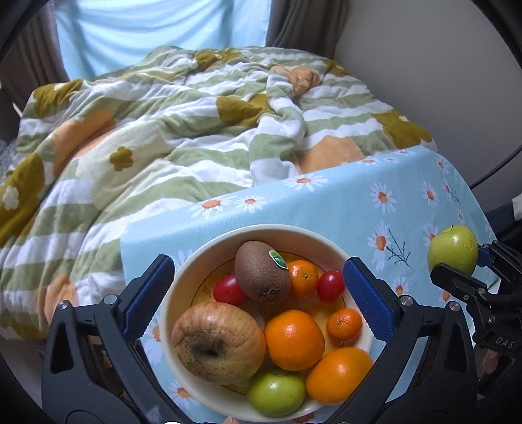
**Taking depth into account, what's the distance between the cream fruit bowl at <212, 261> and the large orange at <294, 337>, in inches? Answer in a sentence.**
distance from the cream fruit bowl at <212, 261> to the large orange at <294, 337> is roughly 4.0 inches

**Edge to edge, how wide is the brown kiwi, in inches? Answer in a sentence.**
The real width of the brown kiwi is roughly 1.6 inches.

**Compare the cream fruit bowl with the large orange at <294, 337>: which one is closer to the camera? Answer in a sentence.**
Between the cream fruit bowl and the large orange at <294, 337>, the one closer to the camera is the large orange.

